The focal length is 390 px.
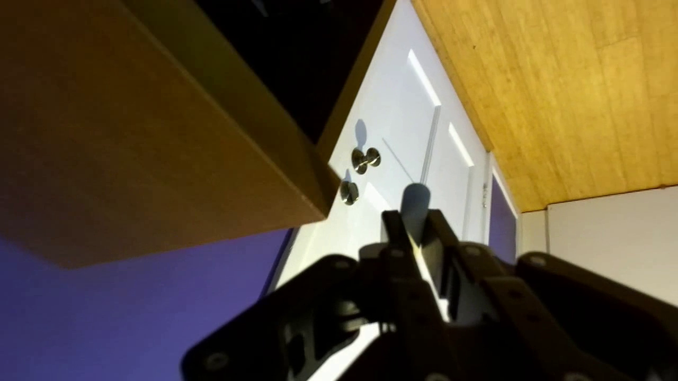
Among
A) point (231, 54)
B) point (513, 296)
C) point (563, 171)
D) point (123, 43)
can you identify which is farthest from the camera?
point (563, 171)

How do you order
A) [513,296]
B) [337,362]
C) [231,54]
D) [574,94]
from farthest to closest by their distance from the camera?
[574,94]
[231,54]
[337,362]
[513,296]

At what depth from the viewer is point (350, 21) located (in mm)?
445

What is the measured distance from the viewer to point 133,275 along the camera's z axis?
544 mm

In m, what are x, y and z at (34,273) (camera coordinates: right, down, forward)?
(-0.358, 0.094, 0.453)

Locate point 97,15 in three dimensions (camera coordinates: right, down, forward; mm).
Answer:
(-97, -71, 154)

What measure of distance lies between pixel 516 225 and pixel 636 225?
58.8 centimetres

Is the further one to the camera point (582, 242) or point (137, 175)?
point (582, 242)

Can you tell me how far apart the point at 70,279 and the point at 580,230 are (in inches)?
93.27

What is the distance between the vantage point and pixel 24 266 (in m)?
0.447

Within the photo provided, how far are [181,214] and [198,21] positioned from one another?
137 mm

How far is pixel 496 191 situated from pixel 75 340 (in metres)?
2.035

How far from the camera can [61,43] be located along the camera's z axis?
0.562 ft

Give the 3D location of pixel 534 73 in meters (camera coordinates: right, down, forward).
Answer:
(0.838, -0.518, 1.684)

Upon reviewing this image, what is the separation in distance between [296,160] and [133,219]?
162 mm

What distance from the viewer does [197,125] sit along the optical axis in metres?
0.189

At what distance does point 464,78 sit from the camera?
5.830 ft

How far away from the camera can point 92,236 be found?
34.8cm

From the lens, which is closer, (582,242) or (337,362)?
(337,362)

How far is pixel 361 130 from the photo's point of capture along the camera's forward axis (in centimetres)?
113.8

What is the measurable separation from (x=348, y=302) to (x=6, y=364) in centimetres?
50.9

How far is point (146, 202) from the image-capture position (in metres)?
0.268

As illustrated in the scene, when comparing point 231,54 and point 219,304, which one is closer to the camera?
point 231,54
